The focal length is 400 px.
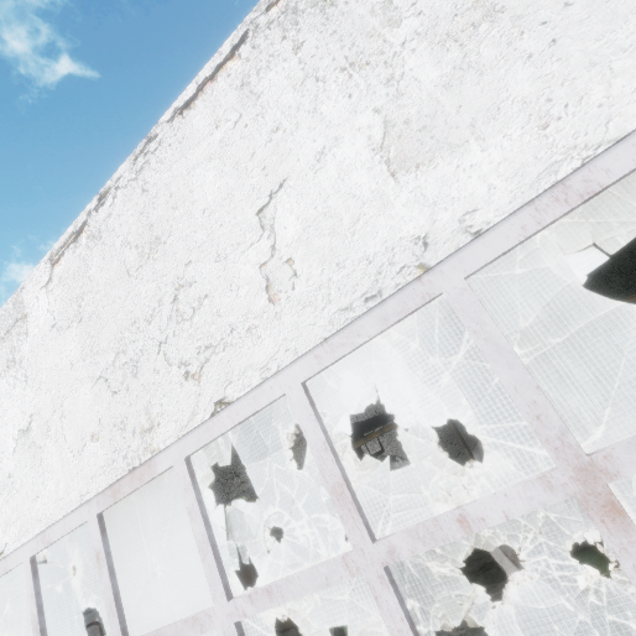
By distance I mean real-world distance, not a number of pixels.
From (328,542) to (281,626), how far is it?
2106 mm

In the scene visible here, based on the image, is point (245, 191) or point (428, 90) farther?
point (245, 191)

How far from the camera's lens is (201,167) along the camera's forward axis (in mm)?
3415

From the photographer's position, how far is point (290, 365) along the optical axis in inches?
112

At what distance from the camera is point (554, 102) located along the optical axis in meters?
2.01

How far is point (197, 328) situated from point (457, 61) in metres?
2.67

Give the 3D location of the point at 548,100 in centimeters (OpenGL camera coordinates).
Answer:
(124, 117, -203)

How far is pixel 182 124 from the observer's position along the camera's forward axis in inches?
141

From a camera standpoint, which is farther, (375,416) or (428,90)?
(375,416)

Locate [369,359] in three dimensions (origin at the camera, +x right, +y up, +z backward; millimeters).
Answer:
(1857, -1447, -14448)

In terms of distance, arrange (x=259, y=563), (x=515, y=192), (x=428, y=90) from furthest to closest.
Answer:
(x=259, y=563), (x=428, y=90), (x=515, y=192)

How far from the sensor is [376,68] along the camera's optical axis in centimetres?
257

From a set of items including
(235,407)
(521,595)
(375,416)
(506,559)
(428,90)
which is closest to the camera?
(428,90)

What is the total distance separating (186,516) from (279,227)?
18.1 m

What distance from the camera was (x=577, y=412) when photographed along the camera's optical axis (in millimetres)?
7391

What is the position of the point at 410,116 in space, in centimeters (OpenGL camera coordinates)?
(59, 129, -243)

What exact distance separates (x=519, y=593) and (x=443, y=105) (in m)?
11.4

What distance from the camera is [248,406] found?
3020 mm

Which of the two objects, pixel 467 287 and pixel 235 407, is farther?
pixel 235 407

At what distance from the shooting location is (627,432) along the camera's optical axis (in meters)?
7.00

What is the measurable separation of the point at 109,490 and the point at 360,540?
2.55 metres

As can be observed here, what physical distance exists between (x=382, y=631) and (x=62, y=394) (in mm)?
9532

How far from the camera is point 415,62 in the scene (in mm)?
2431
